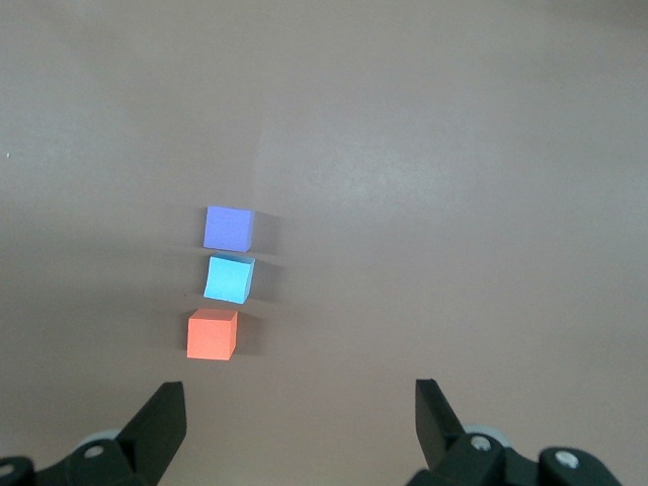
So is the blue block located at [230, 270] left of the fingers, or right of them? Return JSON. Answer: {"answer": "left"}
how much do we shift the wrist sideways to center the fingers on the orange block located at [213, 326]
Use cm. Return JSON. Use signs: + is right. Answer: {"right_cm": -15.2}
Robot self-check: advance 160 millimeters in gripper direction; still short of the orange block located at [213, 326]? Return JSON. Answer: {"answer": true}
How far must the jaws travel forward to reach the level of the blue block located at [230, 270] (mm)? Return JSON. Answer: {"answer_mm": 406}
